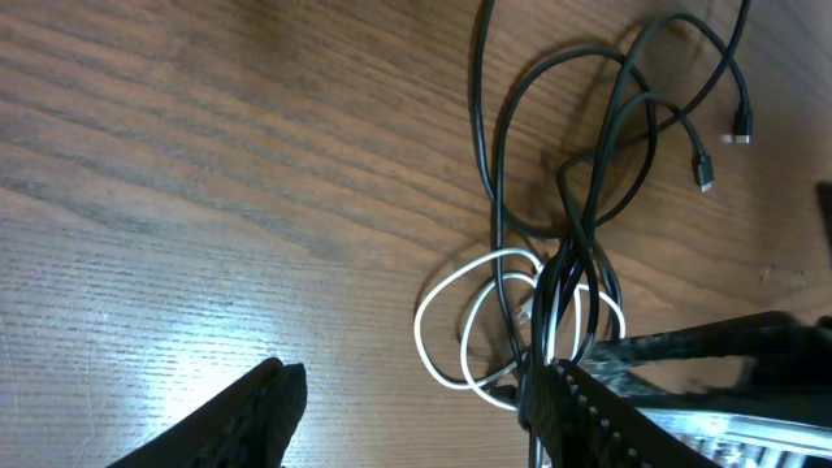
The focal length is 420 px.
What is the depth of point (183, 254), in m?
0.184
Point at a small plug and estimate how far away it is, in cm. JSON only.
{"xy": [744, 117], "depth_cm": 30.2}
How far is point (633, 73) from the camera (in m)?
0.256
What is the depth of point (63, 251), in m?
0.166
